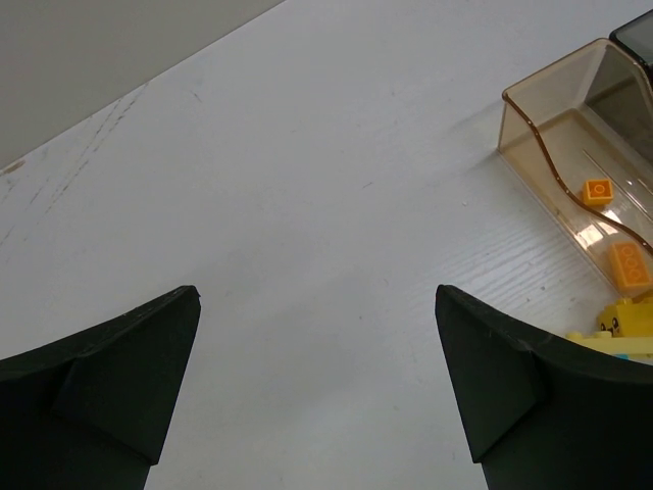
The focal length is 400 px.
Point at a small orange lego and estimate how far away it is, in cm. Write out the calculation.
Pixel: (597, 191)
Edges: (583, 192), (612, 192)
Size in the image = 612 - 583 = 29 px
Physical size ≈ 2.1 cm
Distance from the camera = focal length * physical size / size in the image = 400 * 2.1 / 29 = 29.0 cm
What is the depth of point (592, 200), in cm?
28.1
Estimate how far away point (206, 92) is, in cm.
43.4
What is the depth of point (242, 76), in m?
0.429
